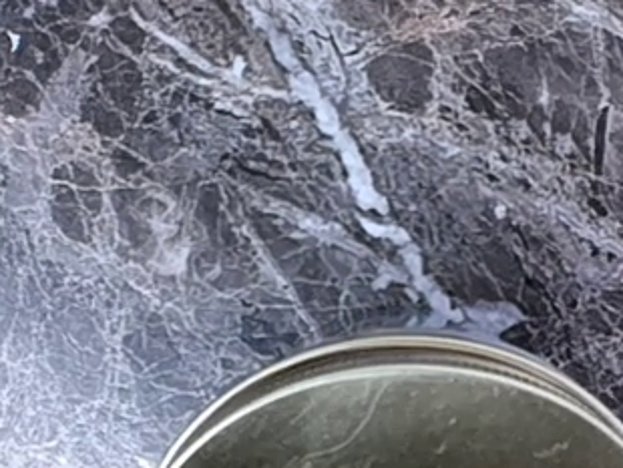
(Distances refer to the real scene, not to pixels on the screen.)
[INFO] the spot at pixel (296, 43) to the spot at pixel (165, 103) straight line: 3.4 cm
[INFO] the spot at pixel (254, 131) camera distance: 16.0 cm
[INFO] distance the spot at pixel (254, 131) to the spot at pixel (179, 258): 3.4 cm
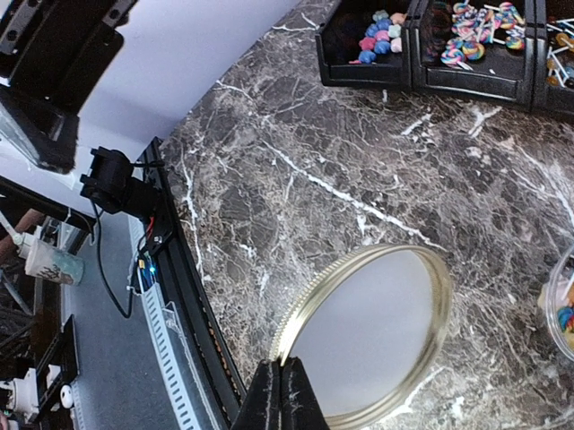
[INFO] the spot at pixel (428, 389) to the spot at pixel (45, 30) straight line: 34.2 cm
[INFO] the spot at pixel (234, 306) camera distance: 34.1 cm
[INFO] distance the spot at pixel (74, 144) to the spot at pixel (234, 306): 27.4 cm
